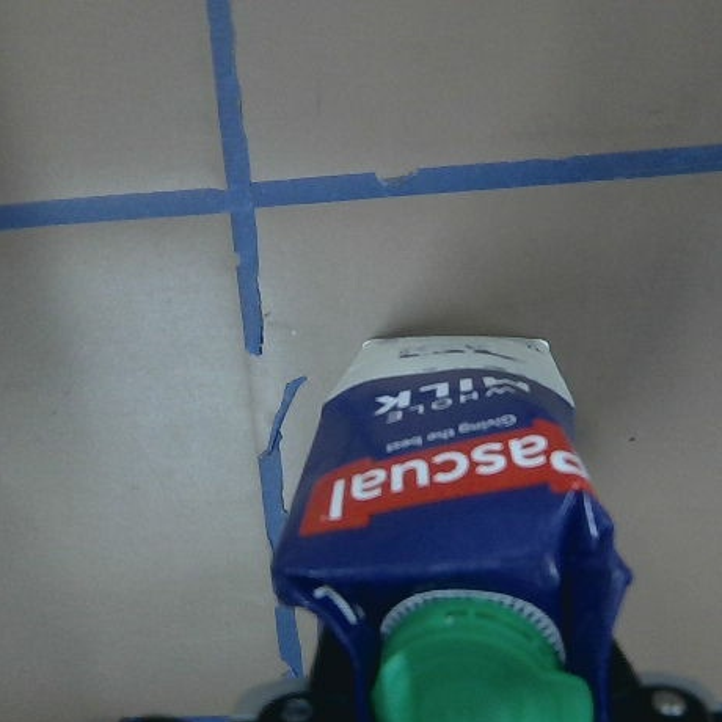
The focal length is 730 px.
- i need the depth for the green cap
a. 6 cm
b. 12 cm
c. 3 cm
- b
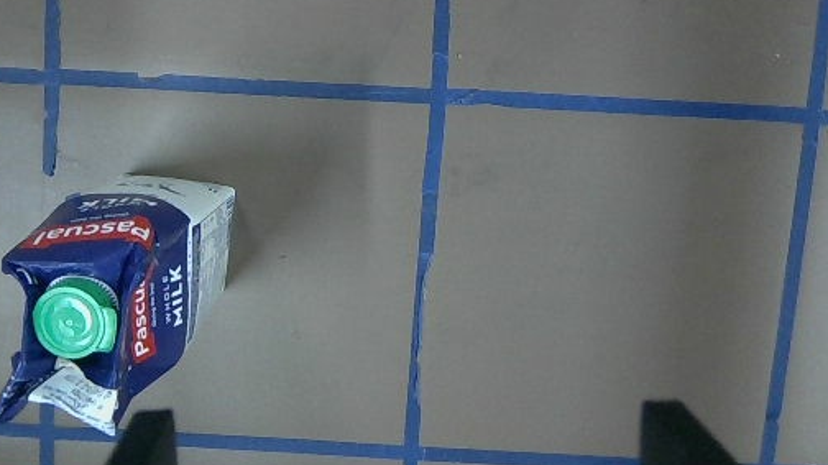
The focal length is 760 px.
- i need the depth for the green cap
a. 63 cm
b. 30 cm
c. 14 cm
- b
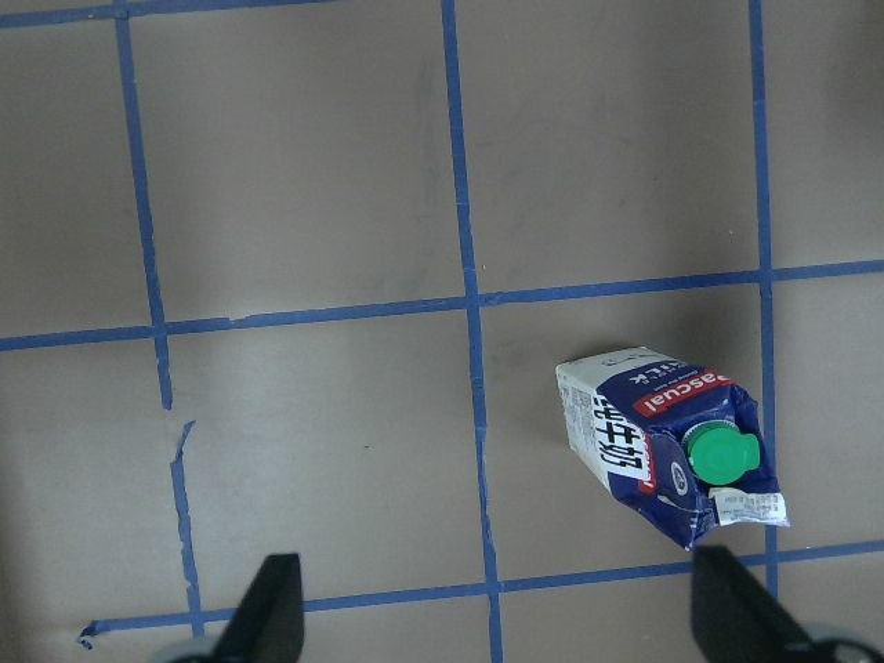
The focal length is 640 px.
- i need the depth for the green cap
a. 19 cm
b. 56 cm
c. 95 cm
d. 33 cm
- d
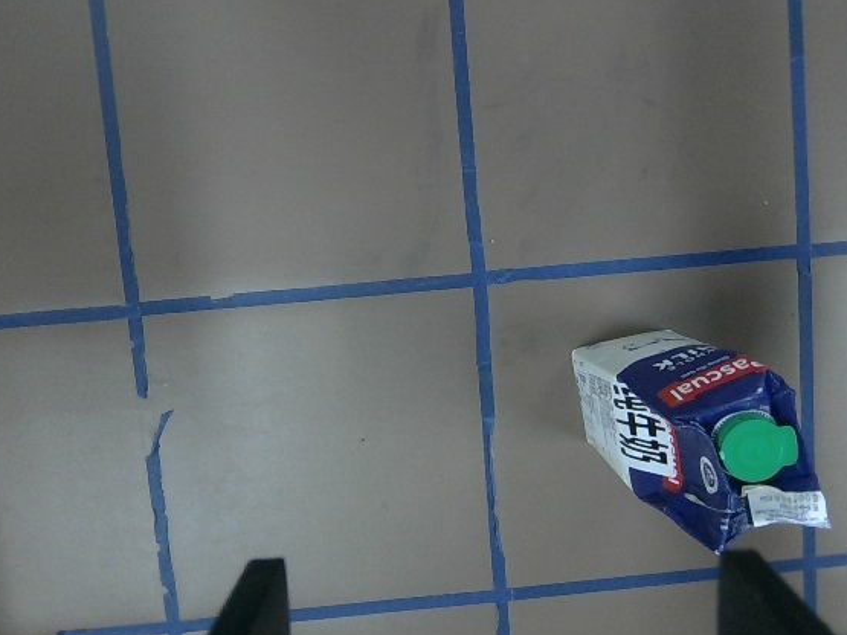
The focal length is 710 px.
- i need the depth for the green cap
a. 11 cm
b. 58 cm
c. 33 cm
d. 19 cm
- c
